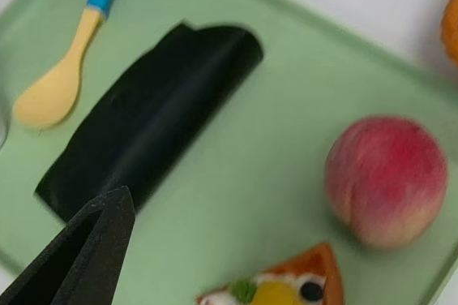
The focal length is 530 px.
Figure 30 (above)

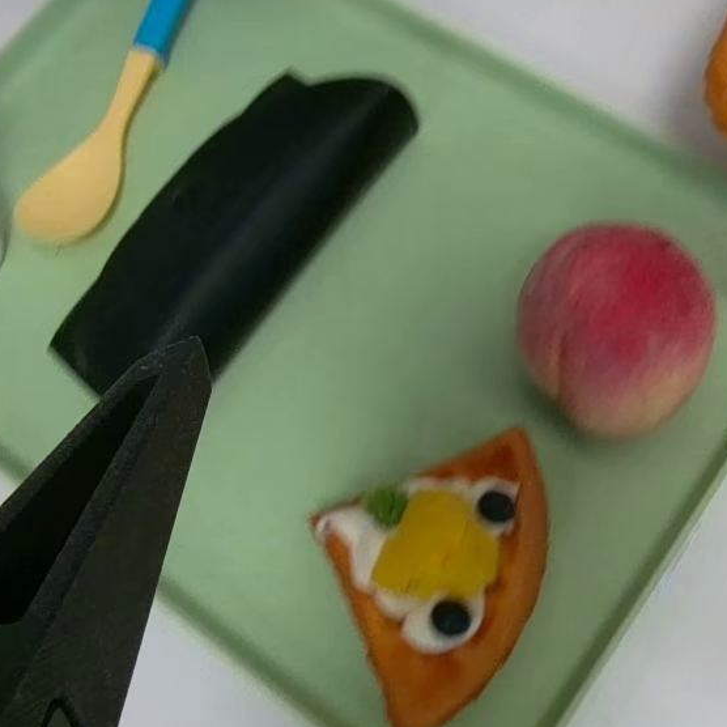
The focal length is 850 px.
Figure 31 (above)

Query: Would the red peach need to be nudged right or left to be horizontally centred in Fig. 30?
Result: left
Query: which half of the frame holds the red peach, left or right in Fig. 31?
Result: right
